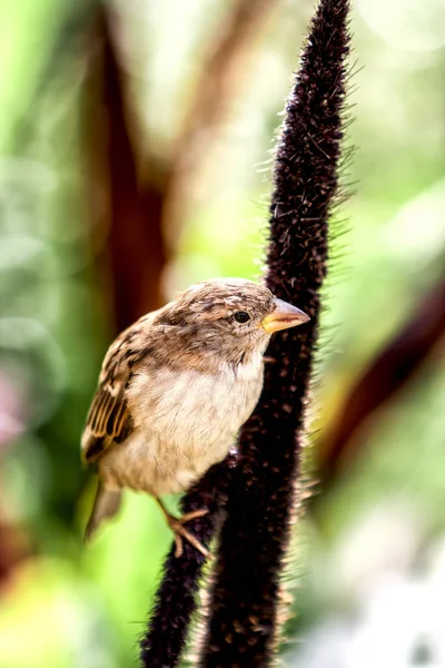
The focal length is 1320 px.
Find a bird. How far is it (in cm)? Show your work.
Location: (179, 394)
Opposite edges: (86, 539), (250, 281)
Apparent size = √((250 − 86)² + (539 − 281)²) = 306 px
Actual size ≈ 9.8 cm
Depth = focal length × actual size ÷ apparent size = 1320 × 9.8 ÷ 306 = 42.3 cm
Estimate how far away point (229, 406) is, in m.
0.408
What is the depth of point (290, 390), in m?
0.393
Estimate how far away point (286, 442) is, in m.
0.397
